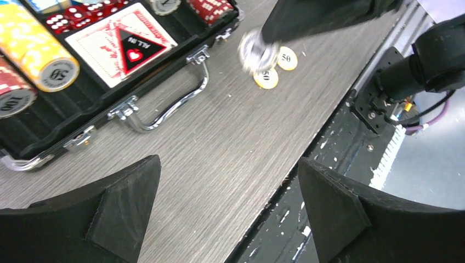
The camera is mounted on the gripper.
**Question:** Say how far the tool tip is from the case handle seen at (x=125, y=112). Answer in a sentence.
**Answer:** The case handle seen at (x=125, y=112) sits 132 millimetres from the gripper's fingertips.

**Question:** How much more must the gripper move forward for its fingers to be level with the yellow chip seen at (x=288, y=57)? Answer in a sentence.
**Answer:** Ignoring sideways offset, the yellow chip seen at (x=288, y=57) is ahead of the fingertips along the tool axis by 239 millimetres.

**Question:** L/R offset to the yellow chip seen at (x=288, y=57) from the tips? Answer in a sentence.
**Answer:** With respect to the gripper tips, the lateral displacement of the yellow chip seen at (x=288, y=57) is 90 millimetres right.

